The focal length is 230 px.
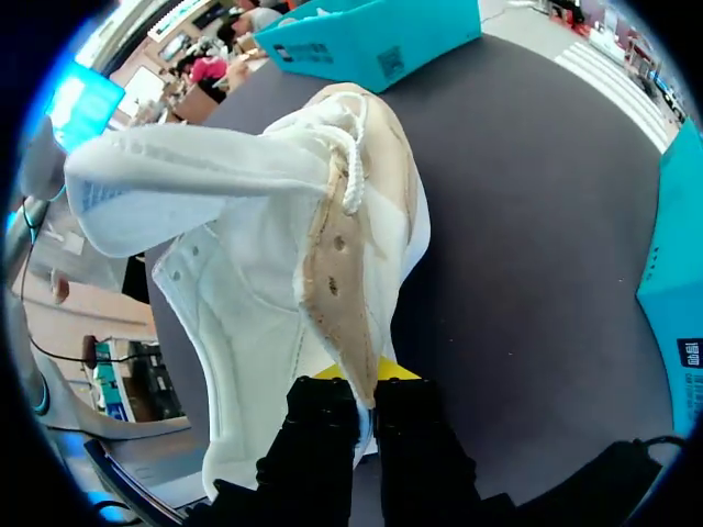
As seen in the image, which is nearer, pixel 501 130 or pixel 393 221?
pixel 393 221

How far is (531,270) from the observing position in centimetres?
16.6

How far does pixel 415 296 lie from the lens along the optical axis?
19.7 cm

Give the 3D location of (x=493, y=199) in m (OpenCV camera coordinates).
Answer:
(0.120, -0.067, 0.188)

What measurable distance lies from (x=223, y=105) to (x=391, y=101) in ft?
1.906

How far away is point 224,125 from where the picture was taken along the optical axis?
1.339 ft

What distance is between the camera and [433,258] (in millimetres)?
198

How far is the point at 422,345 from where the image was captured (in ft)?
0.615

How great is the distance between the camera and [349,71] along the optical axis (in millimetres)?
248

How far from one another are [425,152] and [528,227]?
0.431 ft

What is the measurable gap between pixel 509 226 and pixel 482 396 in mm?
153

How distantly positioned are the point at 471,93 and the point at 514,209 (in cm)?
17.7

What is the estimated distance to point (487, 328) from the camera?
0.172m

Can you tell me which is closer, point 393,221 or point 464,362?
point 393,221

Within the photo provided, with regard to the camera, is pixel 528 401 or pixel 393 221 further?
pixel 528 401

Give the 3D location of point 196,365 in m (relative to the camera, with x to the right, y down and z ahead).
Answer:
(-0.282, 0.157, 0.282)

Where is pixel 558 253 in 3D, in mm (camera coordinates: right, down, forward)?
(176, -16, 158)

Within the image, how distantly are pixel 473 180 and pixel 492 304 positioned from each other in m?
0.119

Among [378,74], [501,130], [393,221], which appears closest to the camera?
[393,221]

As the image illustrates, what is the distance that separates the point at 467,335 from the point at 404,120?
248 mm

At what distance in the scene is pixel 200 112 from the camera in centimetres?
164.6

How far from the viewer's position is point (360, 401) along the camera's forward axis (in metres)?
0.076

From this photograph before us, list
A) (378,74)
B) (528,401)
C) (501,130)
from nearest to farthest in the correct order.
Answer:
(528,401)
(501,130)
(378,74)
